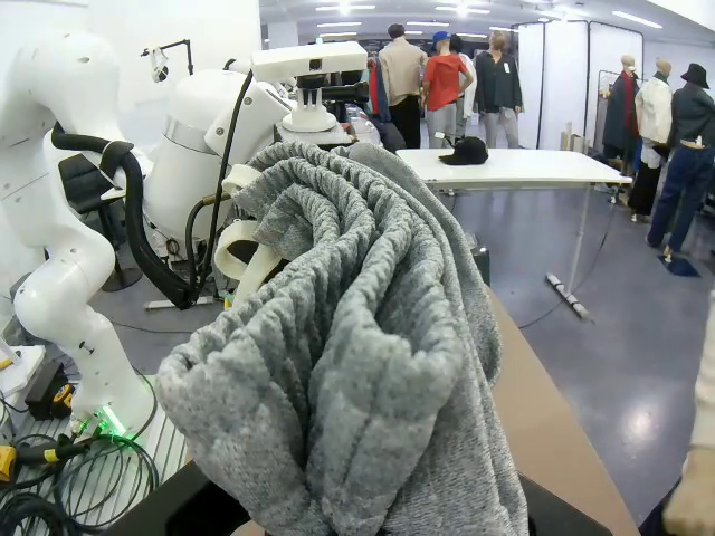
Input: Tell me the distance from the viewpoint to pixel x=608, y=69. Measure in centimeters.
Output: 388.1cm
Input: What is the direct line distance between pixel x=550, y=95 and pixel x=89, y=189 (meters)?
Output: 5.519m
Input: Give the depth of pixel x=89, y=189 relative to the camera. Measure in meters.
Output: 2.412m
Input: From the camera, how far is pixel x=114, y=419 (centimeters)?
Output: 67.4cm
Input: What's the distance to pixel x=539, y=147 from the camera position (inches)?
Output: 206.3in
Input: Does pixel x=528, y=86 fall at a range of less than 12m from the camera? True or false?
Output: true
